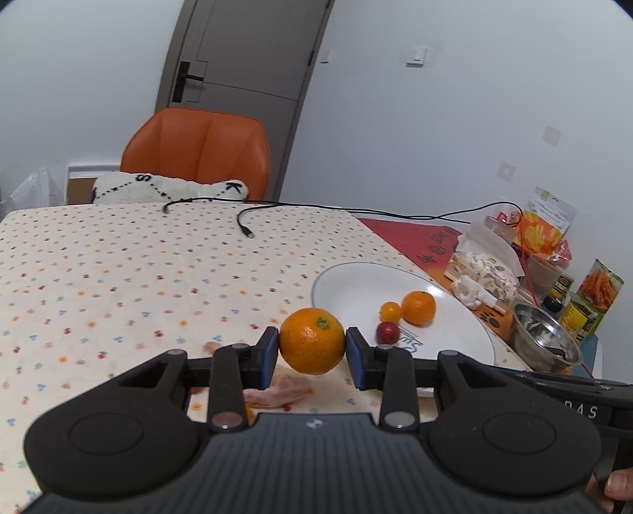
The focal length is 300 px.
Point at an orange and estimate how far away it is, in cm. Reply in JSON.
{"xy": [311, 334], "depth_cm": 14.4}
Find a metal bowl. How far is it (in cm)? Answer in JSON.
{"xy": [539, 322], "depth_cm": 37.3}
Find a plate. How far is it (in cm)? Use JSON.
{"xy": [352, 291], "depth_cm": 33.6}
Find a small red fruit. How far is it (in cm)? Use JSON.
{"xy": [387, 332], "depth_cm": 27.3}
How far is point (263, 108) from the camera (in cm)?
157.8
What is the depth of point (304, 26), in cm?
137.6
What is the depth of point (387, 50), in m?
1.075
